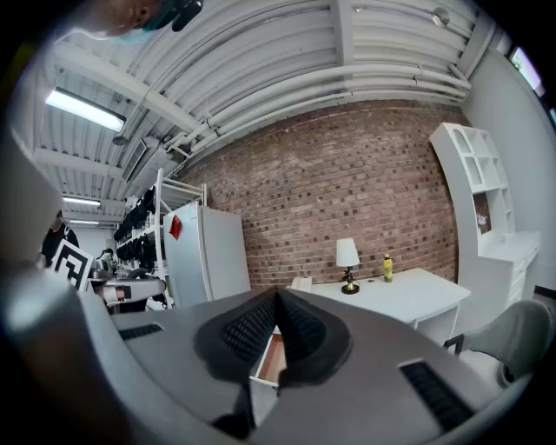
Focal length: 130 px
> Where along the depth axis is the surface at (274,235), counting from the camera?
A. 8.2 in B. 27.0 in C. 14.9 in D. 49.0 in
D.
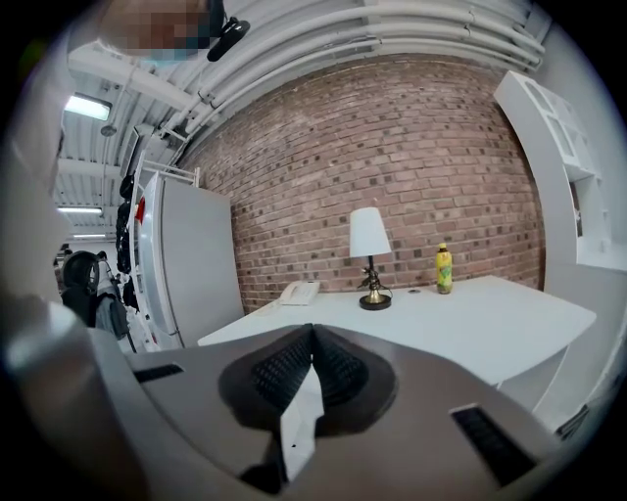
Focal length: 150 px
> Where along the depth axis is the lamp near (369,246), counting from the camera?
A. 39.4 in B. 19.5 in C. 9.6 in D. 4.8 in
B.
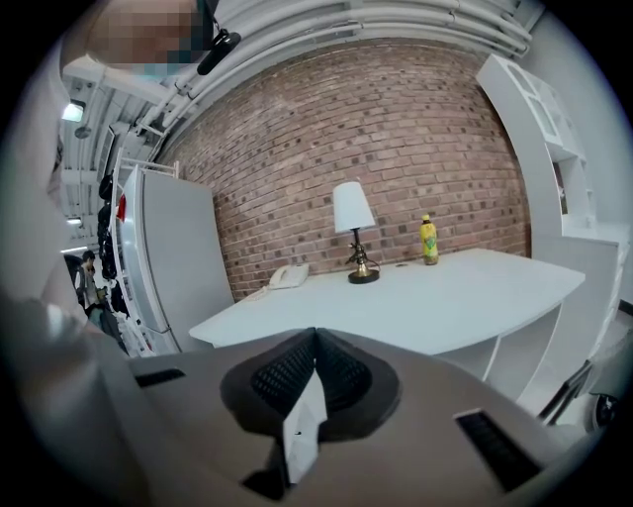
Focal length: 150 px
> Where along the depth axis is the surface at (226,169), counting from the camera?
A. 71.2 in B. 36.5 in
B.
